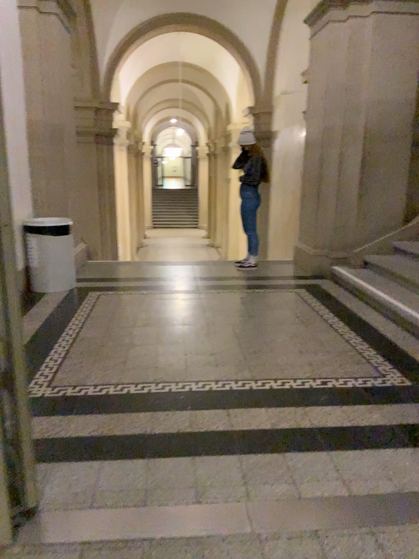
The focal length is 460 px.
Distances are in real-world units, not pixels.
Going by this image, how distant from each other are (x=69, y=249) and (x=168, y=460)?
3264 millimetres

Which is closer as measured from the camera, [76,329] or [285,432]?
[285,432]

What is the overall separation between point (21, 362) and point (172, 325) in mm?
2003

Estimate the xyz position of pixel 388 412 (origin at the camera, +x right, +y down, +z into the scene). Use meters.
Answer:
(0.93, 0.72, 2.39)

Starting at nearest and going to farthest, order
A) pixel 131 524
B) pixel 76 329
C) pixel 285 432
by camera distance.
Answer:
pixel 131 524 < pixel 285 432 < pixel 76 329

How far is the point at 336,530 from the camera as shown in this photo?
162 cm

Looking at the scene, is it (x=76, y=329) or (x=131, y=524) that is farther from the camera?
(x=76, y=329)

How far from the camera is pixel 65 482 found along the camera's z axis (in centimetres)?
185

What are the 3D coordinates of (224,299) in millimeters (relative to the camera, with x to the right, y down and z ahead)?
(157, 251, 4492)

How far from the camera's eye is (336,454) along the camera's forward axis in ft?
6.74

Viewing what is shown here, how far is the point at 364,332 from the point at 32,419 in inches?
97.4

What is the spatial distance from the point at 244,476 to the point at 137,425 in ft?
2.04

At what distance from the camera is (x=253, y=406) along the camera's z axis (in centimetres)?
247

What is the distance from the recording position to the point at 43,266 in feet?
15.3

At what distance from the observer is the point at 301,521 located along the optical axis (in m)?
1.66

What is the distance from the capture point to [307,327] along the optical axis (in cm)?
371

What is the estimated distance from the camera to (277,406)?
2469 mm

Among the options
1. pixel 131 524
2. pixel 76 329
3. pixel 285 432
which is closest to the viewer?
pixel 131 524

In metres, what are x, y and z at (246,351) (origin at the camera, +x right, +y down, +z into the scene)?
(0.26, 0.54, 3.20)

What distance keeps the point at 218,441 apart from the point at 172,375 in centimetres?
74

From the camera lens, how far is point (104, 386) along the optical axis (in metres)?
2.67

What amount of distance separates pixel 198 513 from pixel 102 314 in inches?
98.3
